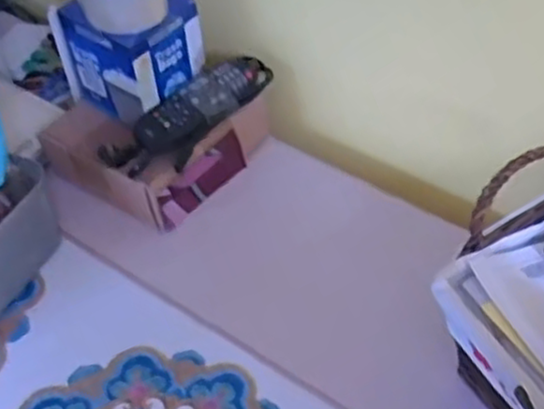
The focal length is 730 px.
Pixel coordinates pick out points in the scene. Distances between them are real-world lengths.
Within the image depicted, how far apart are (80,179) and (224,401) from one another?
33.2cm

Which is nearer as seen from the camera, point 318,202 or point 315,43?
point 318,202

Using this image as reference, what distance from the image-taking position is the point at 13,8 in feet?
4.078

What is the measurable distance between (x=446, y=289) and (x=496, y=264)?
0.059 m

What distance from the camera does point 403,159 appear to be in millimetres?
959

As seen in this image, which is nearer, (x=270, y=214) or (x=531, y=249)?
(x=531, y=249)

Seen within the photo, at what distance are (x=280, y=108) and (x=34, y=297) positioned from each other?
0.387 metres

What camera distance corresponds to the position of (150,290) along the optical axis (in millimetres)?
821

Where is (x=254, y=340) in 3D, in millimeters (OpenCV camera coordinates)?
(-18, 140, 759)

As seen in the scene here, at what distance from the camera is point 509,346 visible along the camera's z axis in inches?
22.89

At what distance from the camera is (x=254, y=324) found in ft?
2.518

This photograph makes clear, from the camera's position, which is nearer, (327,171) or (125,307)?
(125,307)

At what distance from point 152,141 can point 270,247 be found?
18.1 centimetres

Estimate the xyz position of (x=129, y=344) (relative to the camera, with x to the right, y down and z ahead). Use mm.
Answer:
(-146, 146, 781)

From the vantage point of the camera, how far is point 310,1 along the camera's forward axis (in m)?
0.936

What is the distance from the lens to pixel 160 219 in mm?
862

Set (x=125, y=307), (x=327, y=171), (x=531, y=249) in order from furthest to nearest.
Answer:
(x=327, y=171), (x=125, y=307), (x=531, y=249)

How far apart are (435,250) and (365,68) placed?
0.295 meters

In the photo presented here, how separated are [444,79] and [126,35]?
374 millimetres

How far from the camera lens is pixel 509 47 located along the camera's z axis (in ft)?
2.766

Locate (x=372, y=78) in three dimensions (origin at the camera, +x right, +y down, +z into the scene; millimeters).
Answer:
(129, -161, 942)

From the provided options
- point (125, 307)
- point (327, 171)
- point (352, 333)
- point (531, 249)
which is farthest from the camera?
point (327, 171)

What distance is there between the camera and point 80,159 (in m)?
0.894
